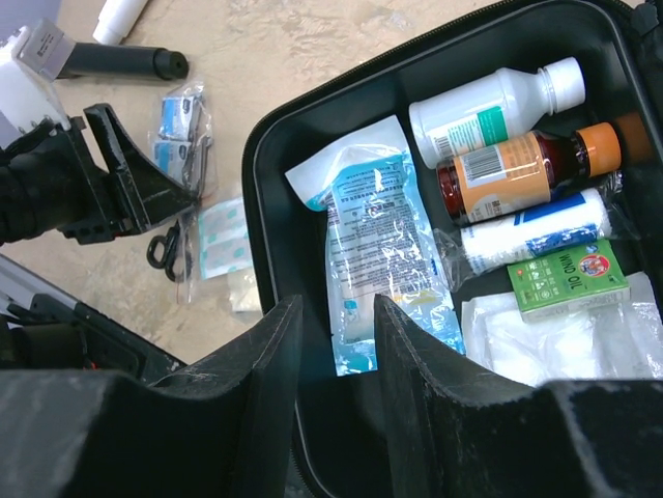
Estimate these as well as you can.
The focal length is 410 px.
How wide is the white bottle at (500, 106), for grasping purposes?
Approximately 40 millimetres.
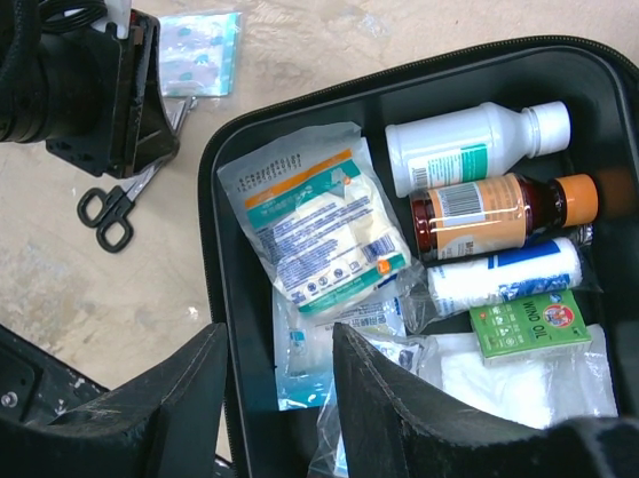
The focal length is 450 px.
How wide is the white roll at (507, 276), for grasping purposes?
Approximately 28 millimetres.
